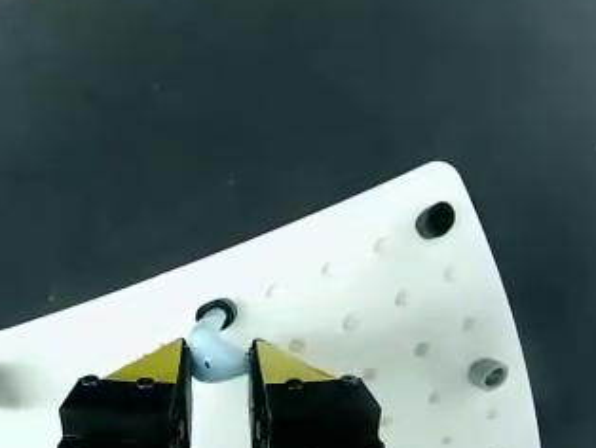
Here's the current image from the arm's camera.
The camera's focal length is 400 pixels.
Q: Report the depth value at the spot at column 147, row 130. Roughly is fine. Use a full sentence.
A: From the look of it, the spot at column 147, row 130 is 148 mm from the camera.
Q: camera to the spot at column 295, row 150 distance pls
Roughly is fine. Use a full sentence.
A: The camera is separated from the spot at column 295, row 150 by 149 mm.
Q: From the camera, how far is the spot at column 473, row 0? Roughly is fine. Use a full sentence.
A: Relative to the camera, the spot at column 473, row 0 sits at a depth of 163 mm.
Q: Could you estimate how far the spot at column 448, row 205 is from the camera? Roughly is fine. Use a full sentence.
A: In camera coordinates, the spot at column 448, row 205 has a depth of 129 mm.
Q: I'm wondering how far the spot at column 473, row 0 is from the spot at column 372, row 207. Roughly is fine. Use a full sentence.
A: distance from the spot at column 372, row 207 to the spot at column 473, row 0 is roughly 122 mm
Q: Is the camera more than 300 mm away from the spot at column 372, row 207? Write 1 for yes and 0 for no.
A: 0
